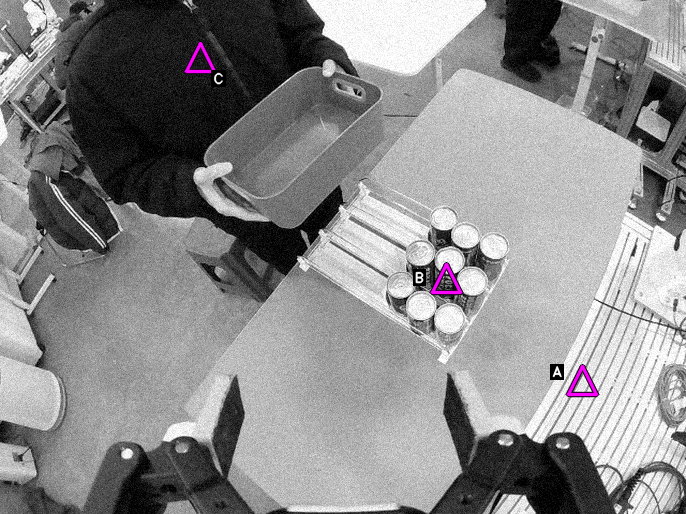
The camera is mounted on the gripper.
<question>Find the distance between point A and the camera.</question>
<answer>approximately 0.735 m</answer>
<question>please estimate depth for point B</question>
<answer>approximately 0.647 m</answer>
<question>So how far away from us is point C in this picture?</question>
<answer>approximately 0.569 m</answer>
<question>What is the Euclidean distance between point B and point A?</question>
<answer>approximately 0.453 m</answer>
